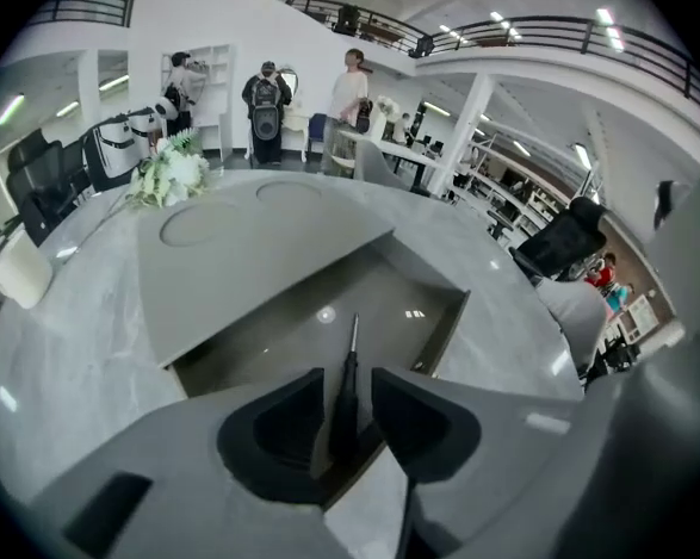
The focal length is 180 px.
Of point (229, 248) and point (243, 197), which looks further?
point (243, 197)

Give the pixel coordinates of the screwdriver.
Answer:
[351, 349]

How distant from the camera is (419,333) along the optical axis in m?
0.167

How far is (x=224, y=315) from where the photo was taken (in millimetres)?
95

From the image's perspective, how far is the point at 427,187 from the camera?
323.0 centimetres

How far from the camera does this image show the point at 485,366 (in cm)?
17.1

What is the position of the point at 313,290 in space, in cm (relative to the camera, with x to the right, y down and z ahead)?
(-3.4, 1.0, 16.2)

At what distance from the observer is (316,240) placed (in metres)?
0.159

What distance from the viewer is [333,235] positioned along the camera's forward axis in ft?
0.555

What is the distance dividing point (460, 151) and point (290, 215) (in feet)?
12.200

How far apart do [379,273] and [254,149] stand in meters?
3.335

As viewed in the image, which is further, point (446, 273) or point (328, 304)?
point (446, 273)

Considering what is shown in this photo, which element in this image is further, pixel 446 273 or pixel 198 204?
pixel 446 273

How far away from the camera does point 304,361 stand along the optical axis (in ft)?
0.404

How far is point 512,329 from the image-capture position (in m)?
0.215

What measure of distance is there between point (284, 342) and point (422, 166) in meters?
1.424

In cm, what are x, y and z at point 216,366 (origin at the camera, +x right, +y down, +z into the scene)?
(-9.2, 6.0, 9.9)

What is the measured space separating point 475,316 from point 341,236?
208 mm
